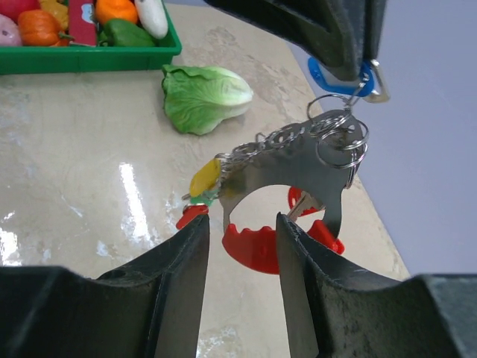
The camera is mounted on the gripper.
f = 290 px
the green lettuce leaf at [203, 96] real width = 164 mm
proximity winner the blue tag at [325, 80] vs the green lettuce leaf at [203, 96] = The blue tag
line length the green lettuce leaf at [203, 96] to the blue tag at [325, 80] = 398 mm
